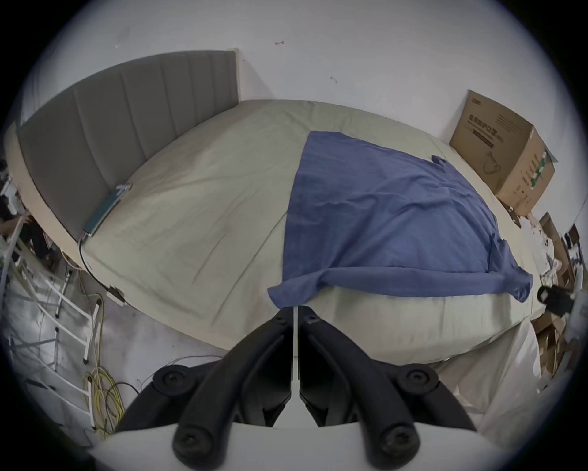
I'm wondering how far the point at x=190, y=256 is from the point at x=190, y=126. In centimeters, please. Taking depth into account, the point at x=190, y=126 and the point at x=190, y=256 are 64 cm apart.
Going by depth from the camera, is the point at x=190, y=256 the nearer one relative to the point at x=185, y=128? Yes
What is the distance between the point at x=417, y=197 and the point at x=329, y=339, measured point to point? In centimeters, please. A string stretched from the point at x=417, y=197 to the point at x=329, y=339 would measure 37 cm.
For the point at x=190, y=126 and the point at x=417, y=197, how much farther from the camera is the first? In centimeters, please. Relative to the point at x=417, y=197, the point at x=190, y=126 is further back by 22 cm.
